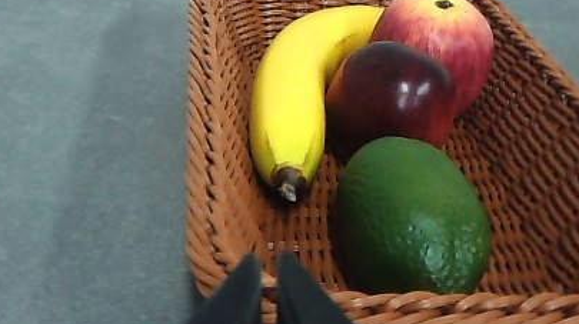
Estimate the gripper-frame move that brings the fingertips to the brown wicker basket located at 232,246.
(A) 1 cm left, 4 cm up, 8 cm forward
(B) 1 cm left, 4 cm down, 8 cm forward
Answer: B
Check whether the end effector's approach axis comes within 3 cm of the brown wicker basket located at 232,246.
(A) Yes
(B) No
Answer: B
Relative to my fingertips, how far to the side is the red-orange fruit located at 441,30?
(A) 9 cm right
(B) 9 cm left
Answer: A
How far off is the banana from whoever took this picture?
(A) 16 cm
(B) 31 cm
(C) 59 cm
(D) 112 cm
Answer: B
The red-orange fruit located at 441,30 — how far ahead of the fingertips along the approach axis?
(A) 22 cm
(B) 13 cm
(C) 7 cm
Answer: A
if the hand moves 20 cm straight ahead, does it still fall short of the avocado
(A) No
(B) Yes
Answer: A
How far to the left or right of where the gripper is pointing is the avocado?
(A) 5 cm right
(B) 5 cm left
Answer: A
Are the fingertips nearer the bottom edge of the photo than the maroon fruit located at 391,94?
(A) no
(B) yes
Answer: B
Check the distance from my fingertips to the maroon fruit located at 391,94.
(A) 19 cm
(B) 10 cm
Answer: A
